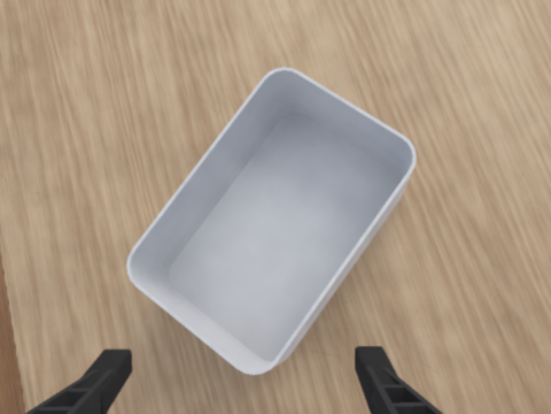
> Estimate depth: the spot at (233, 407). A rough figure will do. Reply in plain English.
The spot at (233, 407) has a depth from the camera of 43 cm.
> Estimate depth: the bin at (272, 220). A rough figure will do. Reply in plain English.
The bin at (272, 220) has a depth from the camera of 46 cm.
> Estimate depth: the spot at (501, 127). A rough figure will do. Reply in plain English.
The spot at (501, 127) has a depth from the camera of 45 cm.
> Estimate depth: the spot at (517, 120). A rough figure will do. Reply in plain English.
The spot at (517, 120) has a depth from the camera of 45 cm.
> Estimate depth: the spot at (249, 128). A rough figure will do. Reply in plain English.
The spot at (249, 128) has a depth from the camera of 43 cm.
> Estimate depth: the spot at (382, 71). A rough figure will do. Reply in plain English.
The spot at (382, 71) has a depth from the camera of 48 cm.
